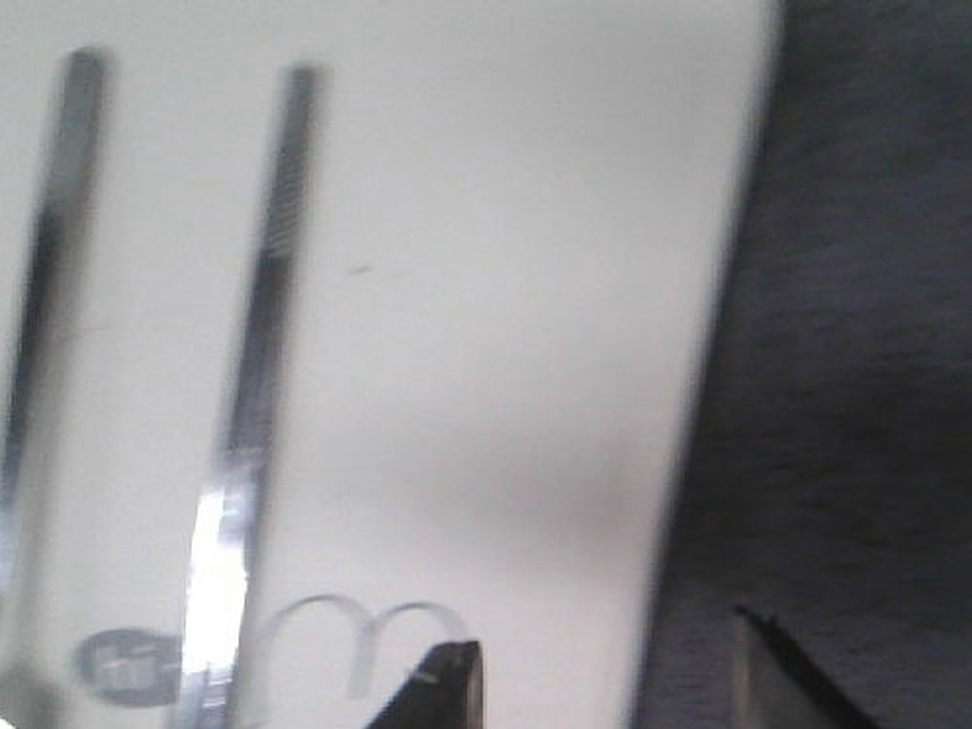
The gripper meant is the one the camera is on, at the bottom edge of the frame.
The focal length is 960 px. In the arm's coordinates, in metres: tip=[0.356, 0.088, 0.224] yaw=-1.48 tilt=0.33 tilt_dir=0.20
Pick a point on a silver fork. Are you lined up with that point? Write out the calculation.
Silver fork: at (59, 215)
Spot straight below the gripper: (631, 569)
Offset right in the picture ≈ -0.125 m
Offset up in the picture ≈ 0.083 m
Picture right, in the arm's axes = (cos(yaw), sin(yaw)) = (cos(-1.48), sin(-1.48)) = (0.091, -0.996)
Picture up, in the arm's axes = (-sin(yaw), cos(yaw)) = (0.996, 0.091)
Move = offset right × picture right + offset up × picture up = -0.125 × (0.091, -0.996) + 0.083 × (0.996, 0.091) = (0.071, 0.132) m
New position = tip + move = (0.356, 0.088) + (0.071, 0.132) = (0.427, 0.220) m
Length of the move = √(0.071² + 0.132²) = 0.150 m
Lined up (within 0.02 m)? 0.150 ≥ 0.02, so no
